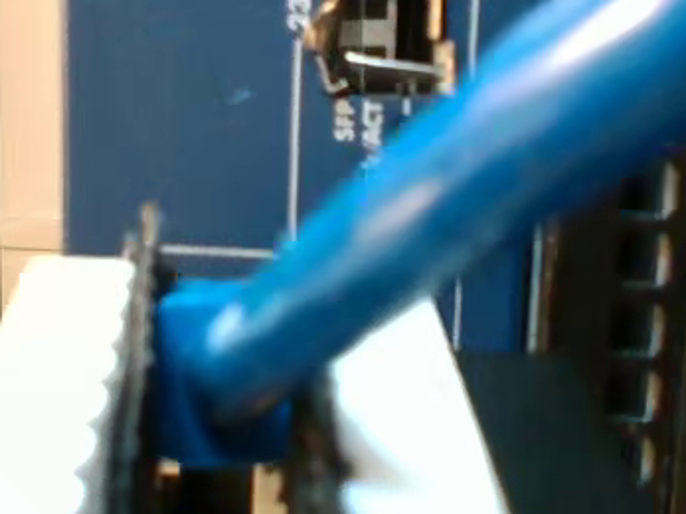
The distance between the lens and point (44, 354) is 9 cm.
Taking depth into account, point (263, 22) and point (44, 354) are 4 cm apart.
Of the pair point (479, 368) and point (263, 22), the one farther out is point (263, 22).
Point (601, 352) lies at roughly 11 cm from the camera.
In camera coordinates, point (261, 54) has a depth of 11 cm.
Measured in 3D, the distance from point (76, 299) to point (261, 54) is 3 cm.
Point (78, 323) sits 10 cm from the camera.
